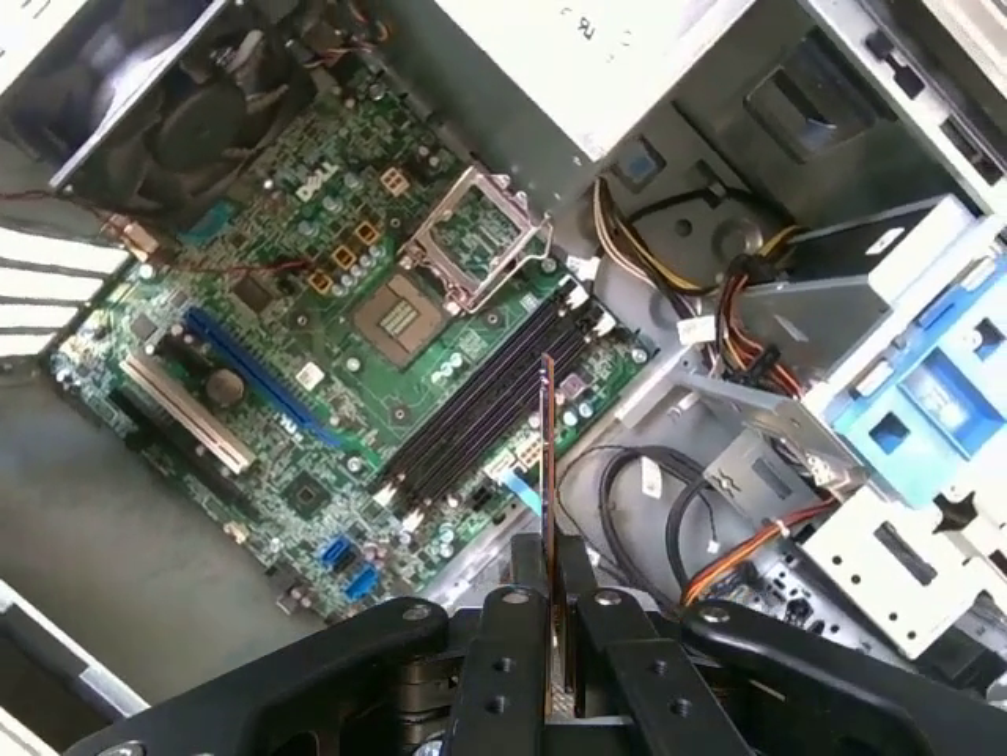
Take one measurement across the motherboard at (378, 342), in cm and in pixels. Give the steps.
Actual size ≈ 24.6 cm
Edges: (207, 513), (519, 202)
Apparent size = √((519 − 207)² + (513 − 202)²) = 441 px
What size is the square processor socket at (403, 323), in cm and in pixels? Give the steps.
Actual size ≈ 4.0 cm
Edges: (374, 293), (426, 346)
Apparent size = √((426 − 374)² + (346 − 293)²) = 74 px
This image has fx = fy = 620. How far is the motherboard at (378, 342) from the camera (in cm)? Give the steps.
Distance = focal length × actual size ÷ apparent size = 620 × 24.6 ÷ 441 = 34.6 cm
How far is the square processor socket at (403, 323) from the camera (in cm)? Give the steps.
Distance = focal length × actual size ÷ apparent size = 620 × 4.0 ÷ 74 = 33.5 cm
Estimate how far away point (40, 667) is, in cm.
19.8
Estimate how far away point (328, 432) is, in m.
0.35
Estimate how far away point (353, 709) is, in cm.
9.6
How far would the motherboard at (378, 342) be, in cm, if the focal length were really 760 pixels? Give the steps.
Distance = focal length × actual size ÷ apparent size = 760 × 24.6 ÷ 441 = 42.4 cm
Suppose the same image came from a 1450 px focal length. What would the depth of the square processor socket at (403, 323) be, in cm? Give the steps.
Distance = focal length × actual size ÷ apparent size = 1450 × 4.0 ÷ 74 = 78.4 cm
